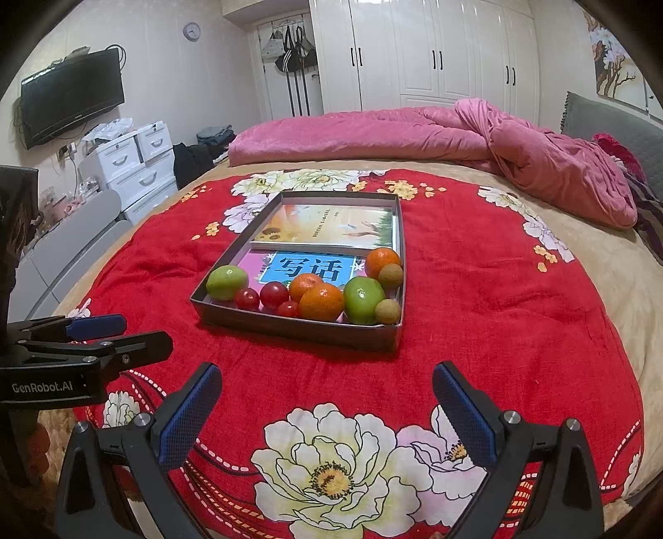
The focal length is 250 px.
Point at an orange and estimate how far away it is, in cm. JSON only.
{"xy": [323, 304], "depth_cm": 22.2}
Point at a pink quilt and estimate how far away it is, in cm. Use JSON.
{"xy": [523, 146], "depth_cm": 41.6}
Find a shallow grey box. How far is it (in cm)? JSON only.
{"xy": [362, 337], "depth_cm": 22.2}
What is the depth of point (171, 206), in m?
0.565
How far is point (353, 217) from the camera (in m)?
0.406
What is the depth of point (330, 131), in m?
0.744
